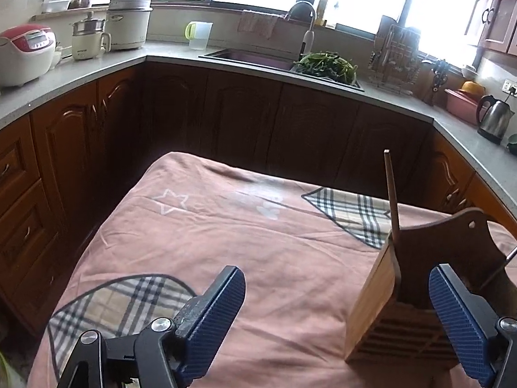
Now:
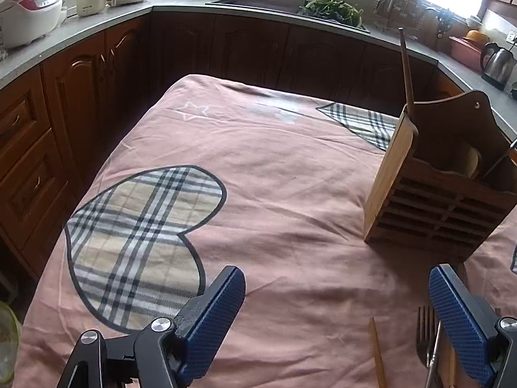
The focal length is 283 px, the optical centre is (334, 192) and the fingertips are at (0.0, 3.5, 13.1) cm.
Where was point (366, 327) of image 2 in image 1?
out of view
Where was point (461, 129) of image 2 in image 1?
[453, 250]
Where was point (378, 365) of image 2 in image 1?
out of view
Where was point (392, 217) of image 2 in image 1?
[374, 346]
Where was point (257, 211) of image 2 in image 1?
[234, 333]
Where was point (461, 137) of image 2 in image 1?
[453, 257]
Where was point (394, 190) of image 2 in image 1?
[375, 327]
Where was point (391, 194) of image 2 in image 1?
[372, 330]
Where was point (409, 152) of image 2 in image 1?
[391, 298]
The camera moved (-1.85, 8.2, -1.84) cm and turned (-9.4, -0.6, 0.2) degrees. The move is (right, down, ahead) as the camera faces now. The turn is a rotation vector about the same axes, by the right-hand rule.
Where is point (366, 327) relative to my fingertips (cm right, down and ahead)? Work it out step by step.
In image 1: out of view, so can't triangulate
Depth by eye ≈ 23.0 cm
Right of the camera ≈ 2.8 cm
Down from the camera ≈ 12.0 cm
Offset = (right, down, depth) - fingertips = (2.8, 12.0, 23.0) - (0.0, 3.5, 13.1) = (2.8, 8.5, 9.9) cm
Between the fingers? no
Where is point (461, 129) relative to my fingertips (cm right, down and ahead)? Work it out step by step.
In image 1: (453, 250)
Lens distortion: too large to triangulate
Depth by eye ≈ 27.5 cm
Right of the camera ≈ 13.6 cm
Down from the camera ≈ -6.8 cm
Offset = (right, down, depth) - fingertips = (13.6, -6.8, 27.5) - (0.0, 3.5, 13.1) = (13.6, -10.3, 14.4) cm
Between the fingers? no
